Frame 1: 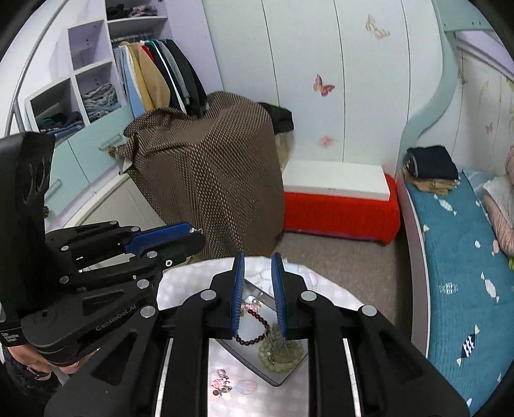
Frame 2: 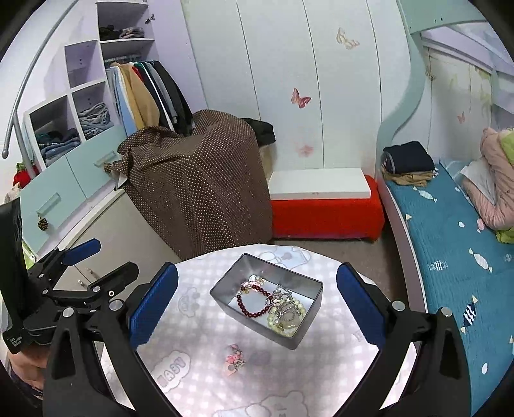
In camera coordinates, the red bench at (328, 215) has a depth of 1.10 m.
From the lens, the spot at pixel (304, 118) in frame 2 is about 1.13 m away.
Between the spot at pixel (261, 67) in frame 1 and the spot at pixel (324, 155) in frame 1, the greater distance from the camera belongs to the spot at pixel (324, 155) in frame 1.
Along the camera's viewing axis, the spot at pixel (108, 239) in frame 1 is 0.12 m out.
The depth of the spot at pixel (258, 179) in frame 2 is 1.00 m.
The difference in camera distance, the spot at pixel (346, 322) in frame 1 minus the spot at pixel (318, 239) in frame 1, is -1.17 m.
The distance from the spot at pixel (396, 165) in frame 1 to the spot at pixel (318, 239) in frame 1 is 0.72 m.
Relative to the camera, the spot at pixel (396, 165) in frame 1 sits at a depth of 1.02 m.
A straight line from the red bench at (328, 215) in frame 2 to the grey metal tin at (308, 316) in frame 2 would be 0.95 m long.
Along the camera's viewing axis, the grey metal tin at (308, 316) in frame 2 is 0.23 m out.
